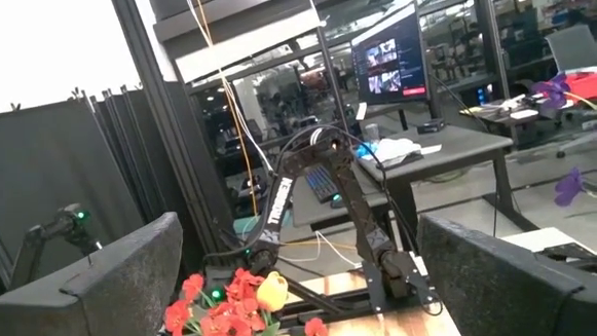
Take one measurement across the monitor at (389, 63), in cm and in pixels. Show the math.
Actual span ≈ 31.0 cm
Endpoints: (382, 19), (395, 102)
Span in pixels = √((395 − 382)² + (102 − 19)²) = 84 px
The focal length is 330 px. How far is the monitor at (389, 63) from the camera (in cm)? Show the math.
Distance = focal length × actual span ÷ span in pixels = 330 × 31.0 ÷ 84 = 121.8 cm
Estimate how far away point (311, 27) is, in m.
3.296
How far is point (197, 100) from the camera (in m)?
3.539
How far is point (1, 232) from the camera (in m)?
1.839
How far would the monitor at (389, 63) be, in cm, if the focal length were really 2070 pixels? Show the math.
Distance = focal length × actual span ÷ span in pixels = 2070 × 31.0 ÷ 84 = 763.9 cm
